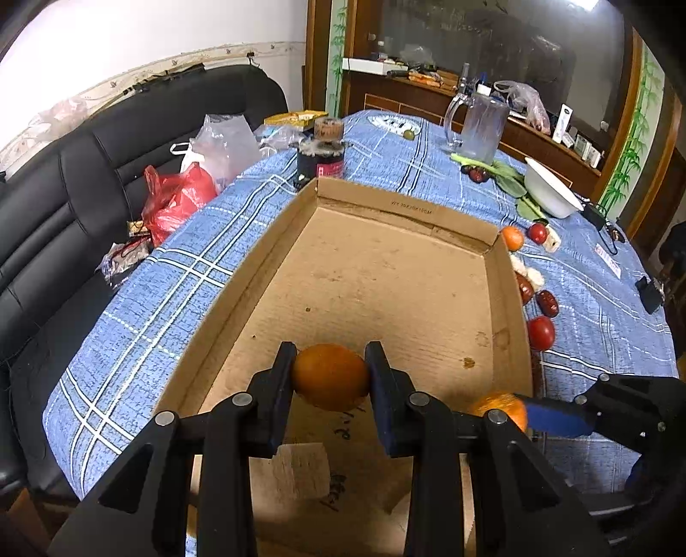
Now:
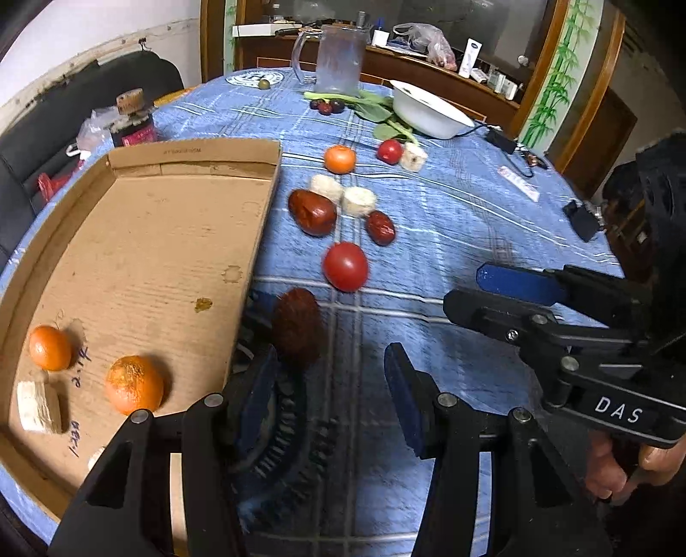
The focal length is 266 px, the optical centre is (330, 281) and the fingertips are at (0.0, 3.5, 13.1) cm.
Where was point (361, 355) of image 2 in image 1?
[547, 394]
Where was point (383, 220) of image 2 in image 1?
[553, 300]
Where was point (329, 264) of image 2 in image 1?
[534, 331]
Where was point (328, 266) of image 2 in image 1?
[532, 333]
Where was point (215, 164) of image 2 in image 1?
[438, 229]
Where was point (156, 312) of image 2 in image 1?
[433, 367]
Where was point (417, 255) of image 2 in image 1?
[565, 326]
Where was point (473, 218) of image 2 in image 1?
[590, 297]
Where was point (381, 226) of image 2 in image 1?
[553, 304]
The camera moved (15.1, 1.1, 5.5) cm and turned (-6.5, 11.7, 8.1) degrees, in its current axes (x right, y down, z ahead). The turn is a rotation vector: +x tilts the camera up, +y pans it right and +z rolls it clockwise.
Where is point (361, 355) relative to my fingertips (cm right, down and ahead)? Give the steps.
Match in image 1: (547, 394)
Lens distortion: too large to triangulate
Depth by eye ≈ 15.0 cm
Right of the camera = (x - centre x) · depth / focal length = (361 - 330) · 15.0 / 266 = 1.7 cm
Down from the camera = (y - centre y) · depth / focal length = (355 - 281) · 15.0 / 266 = 4.2 cm
Offset = (right, down, depth) - fingertips = (1.7, 4.2, 15.0) - (0.0, 3.5, 13.1) = (1.7, 0.7, 1.9) cm
Between the fingers? no
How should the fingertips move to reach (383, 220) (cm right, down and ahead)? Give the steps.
Match in image 1: (553, 300)
Lens distortion: too large to triangulate
Depth by eye ≈ 19.4 cm
Right of the camera ≈ 4.0 cm
Down from the camera ≈ -4.6 cm
Offset = (right, down, depth) - fingertips = (4.0, -4.6, 19.4) - (0.0, 3.5, 13.1) = (4.0, -8.1, 6.3) cm
Between the fingers? no
